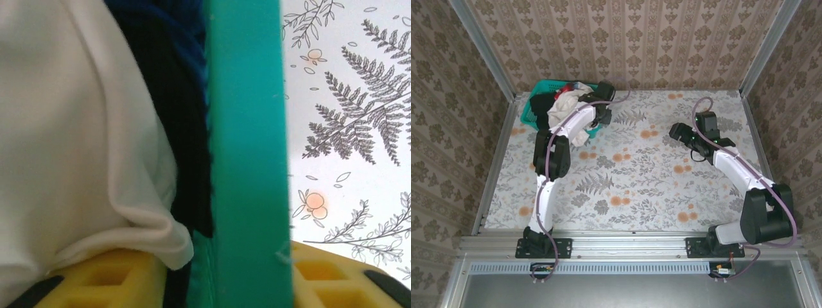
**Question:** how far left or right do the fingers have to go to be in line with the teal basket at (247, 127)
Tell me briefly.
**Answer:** It's 7 mm right.

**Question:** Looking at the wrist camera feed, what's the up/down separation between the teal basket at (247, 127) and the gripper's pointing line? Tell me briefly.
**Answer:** 53 mm up.

